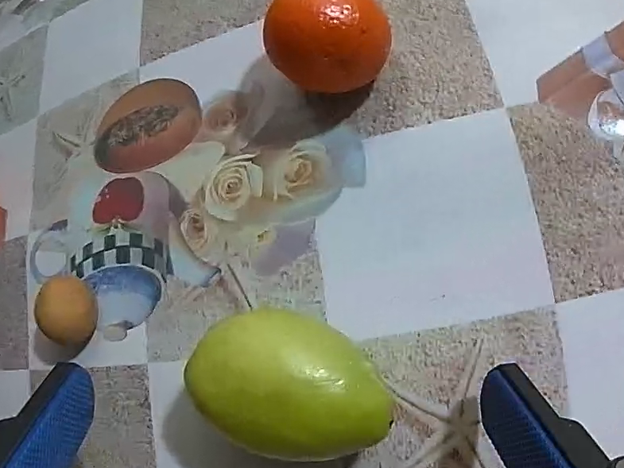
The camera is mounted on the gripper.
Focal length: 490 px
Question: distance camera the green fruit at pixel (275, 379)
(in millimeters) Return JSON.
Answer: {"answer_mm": 109}

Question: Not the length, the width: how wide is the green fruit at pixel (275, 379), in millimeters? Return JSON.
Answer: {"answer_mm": 50}

